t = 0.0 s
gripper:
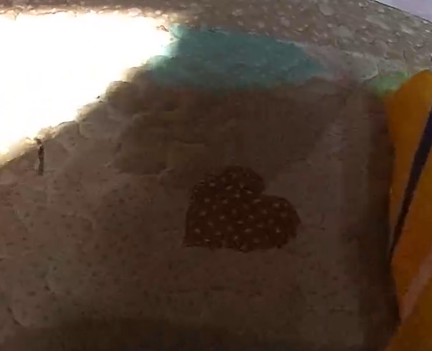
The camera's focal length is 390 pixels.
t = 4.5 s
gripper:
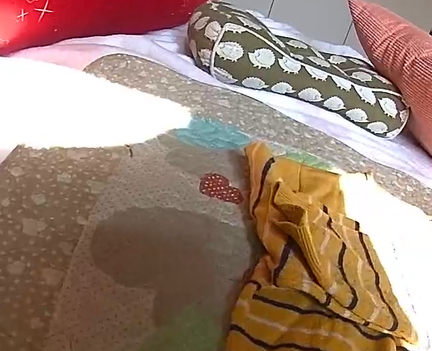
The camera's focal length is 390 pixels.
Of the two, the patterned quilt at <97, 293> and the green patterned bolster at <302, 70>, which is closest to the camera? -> The patterned quilt, I think.
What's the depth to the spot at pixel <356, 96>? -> I'd estimate 65.4 centimetres.
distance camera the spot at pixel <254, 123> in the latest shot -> Estimated at 49.6 centimetres.
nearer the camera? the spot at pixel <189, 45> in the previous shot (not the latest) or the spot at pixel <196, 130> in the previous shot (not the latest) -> The spot at pixel <196, 130> in the previous shot (not the latest), by the look of it.
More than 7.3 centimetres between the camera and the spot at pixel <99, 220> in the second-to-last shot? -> Yes.
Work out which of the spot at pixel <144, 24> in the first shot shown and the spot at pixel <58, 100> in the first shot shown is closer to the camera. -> That would be the spot at pixel <58, 100> in the first shot shown.
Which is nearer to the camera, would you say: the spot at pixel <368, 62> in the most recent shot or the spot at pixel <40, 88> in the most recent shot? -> I'd say the spot at pixel <40, 88> in the most recent shot.
